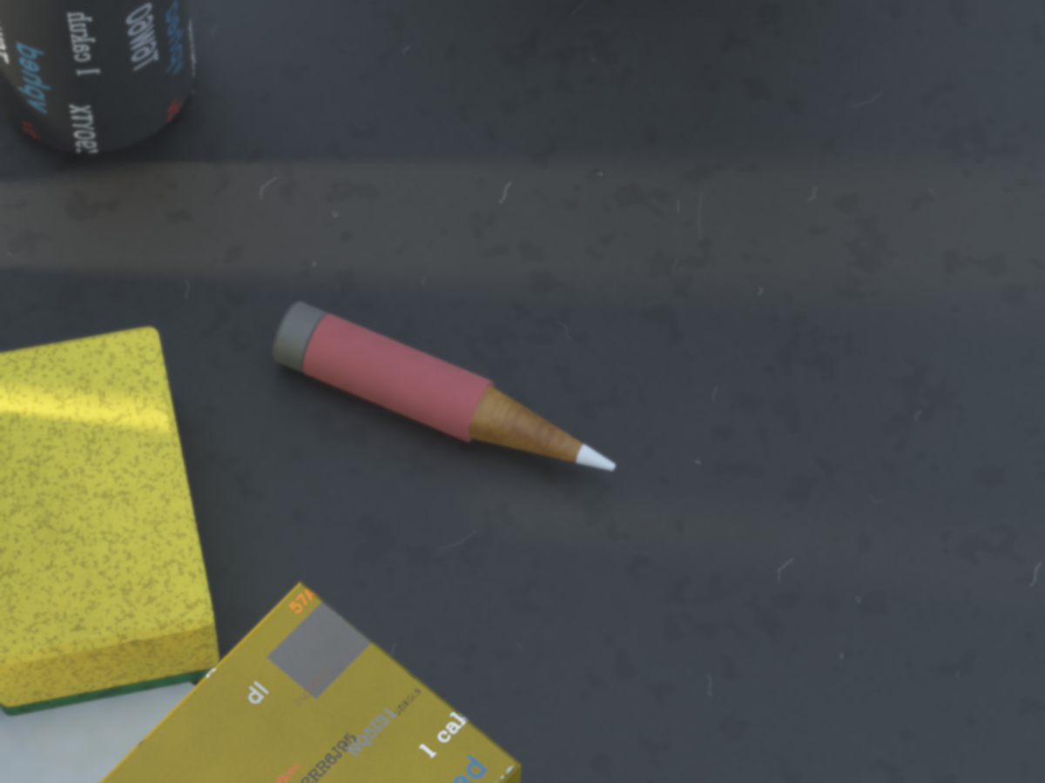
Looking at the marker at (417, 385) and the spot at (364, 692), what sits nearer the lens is the spot at (364, 692).
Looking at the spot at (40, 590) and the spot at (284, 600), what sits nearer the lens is the spot at (284, 600).
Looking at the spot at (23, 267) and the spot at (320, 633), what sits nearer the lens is the spot at (320, 633).
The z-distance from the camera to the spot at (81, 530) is 881 millimetres.
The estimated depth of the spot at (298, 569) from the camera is 919 millimetres.
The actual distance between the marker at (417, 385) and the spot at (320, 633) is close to 206 millimetres.
